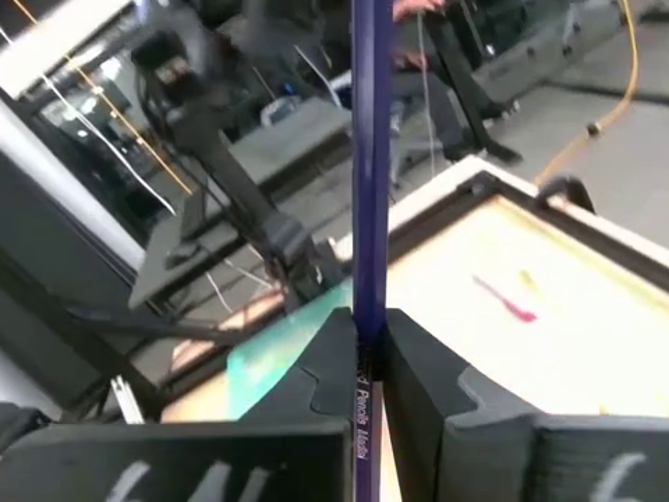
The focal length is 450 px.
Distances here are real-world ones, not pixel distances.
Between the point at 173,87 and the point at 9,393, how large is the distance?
312.5 cm

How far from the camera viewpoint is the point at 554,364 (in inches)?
19.15

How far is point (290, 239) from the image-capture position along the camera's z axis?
75.4 centimetres

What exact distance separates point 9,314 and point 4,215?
66.2 centimetres

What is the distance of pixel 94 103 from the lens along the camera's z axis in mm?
3279

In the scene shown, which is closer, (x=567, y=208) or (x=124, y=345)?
(x=567, y=208)

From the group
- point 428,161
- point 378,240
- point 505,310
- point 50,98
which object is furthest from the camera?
point 50,98

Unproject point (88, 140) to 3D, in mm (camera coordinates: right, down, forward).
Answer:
(-1969, -887, 3572)

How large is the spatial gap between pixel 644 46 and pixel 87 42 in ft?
11.971

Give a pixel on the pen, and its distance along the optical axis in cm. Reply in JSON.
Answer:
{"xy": [370, 168], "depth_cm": 8.6}

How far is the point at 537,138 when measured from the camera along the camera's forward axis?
2647 mm

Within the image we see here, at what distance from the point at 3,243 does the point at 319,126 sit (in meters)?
2.591

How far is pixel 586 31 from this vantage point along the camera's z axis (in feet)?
11.014

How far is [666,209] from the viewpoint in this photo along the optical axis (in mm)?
1706

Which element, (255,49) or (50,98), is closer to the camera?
(255,49)

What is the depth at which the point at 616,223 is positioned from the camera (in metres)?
1.792

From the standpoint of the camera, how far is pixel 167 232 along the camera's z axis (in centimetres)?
152.6

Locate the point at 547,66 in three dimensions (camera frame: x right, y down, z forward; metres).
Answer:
(1.580, -1.375, 3.352)
